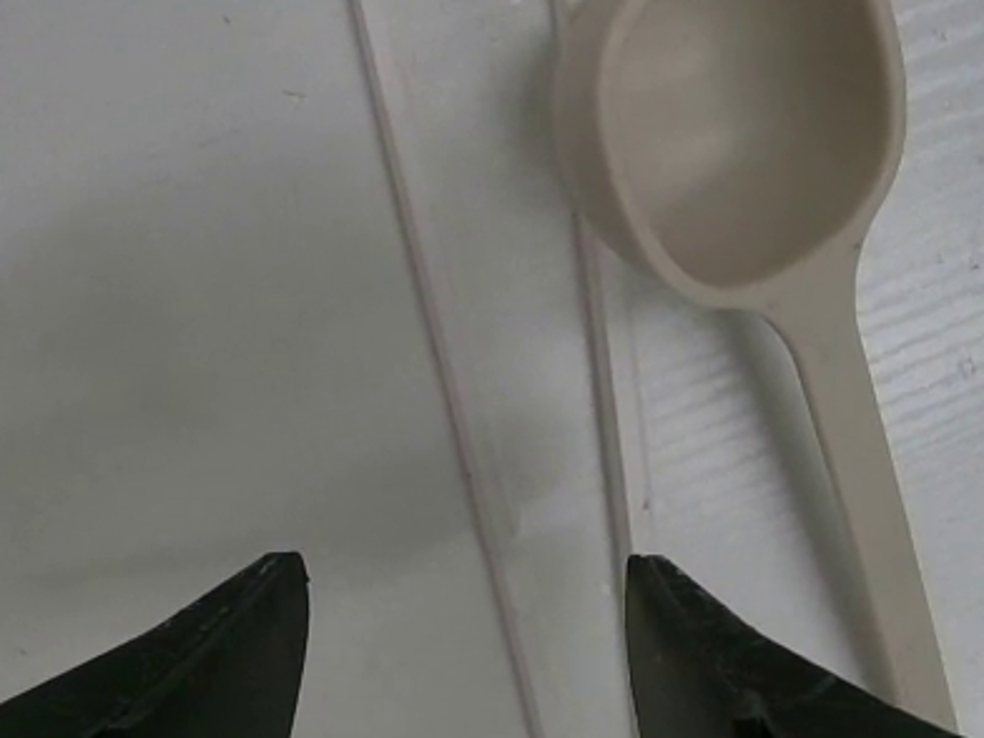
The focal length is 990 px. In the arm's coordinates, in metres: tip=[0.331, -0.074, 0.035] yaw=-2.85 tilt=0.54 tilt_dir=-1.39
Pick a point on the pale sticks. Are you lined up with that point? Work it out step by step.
Pale sticks: at (450, 405)
Where the gripper would land: (454, 515)
Offset right in the image ~ 0.000 m
Offset up in the image ~ 0.020 m
Image right, in the arm's axes = (cos(yaw), sin(yaw)) = (cos(-2.85), sin(-2.85)) = (-0.958, -0.287)
Image up, in the arm's axes = (-sin(yaw), cos(yaw)) = (0.287, -0.958)
Move = offset right * image right + offset up * image up = 0.000 * (-0.958, -0.287) + 0.020 * (0.287, -0.958) = (0.006, -0.019) m
Target = tip + move = (0.331, -0.074) + (0.006, -0.019) = (0.337, -0.093) m
Length of the move = sqrt(0.006**2 + (-0.019)**2) = 0.01992 m
Lined up (within 0.02 m)? 0.01992 < 0.02, so yes
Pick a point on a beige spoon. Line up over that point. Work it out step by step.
Beige spoon: at (739, 104)
Where the gripper would land: (454, 515)
Offset right in the image ~ 0.044 m
Offset up in the image ~ 0.067 m
Image right, in the arm's axes = (cos(yaw), sin(yaw)) = (cos(-2.85), sin(-2.85)) = (-0.958, -0.287)
Image up, in the arm's axes = (-sin(yaw), cos(yaw)) = (0.287, -0.958)
Move = offset right * image right + offset up * image up = 0.044 * (-0.958, -0.287) + 0.067 * (0.287, -0.958) = (-0.023, -0.077) m
Target = tip + move = (0.331, -0.074) + (-0.023, -0.077) = (0.308, -0.151) m
Length of the move = sqrt((-0.023)**2 + (-0.077)**2) = 0.080 m
Lined up before moving (within 0.02 m)? 0.080 >= 0.02, so no
